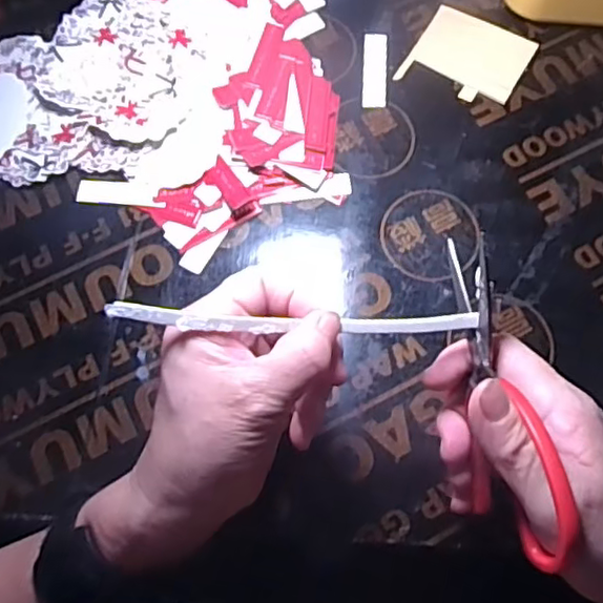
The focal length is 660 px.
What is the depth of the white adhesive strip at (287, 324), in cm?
28.9
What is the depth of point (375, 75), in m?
0.462
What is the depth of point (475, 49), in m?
0.463
